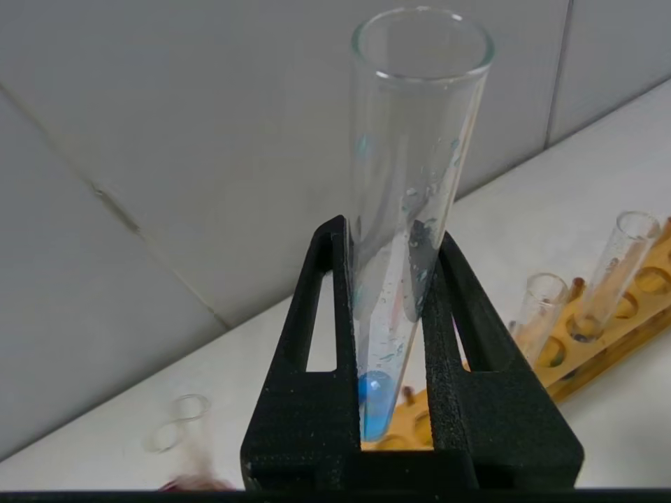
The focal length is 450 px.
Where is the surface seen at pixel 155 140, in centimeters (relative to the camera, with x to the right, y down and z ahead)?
(-12.0, -7.5, 30.2)

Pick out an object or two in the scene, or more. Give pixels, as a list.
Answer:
- tube (414,140)

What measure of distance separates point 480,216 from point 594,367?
0.181 m

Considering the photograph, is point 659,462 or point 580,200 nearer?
point 659,462

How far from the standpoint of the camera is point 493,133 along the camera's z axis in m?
0.443

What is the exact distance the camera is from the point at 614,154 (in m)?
0.468

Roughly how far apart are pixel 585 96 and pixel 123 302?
49.8 cm

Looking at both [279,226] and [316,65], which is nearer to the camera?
[316,65]

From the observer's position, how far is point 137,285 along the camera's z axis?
37.6 cm

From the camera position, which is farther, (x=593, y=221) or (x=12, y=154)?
(x=593, y=221)

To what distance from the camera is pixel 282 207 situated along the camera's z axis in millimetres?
390

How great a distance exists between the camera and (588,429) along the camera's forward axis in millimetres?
331

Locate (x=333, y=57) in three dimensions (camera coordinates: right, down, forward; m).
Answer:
(-0.002, -0.136, 0.314)

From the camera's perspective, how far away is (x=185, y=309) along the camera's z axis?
1.383 feet

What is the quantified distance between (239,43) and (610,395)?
14.47 inches

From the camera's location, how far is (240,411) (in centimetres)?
40.3

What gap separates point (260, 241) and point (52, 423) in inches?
10.81

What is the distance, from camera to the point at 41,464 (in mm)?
425
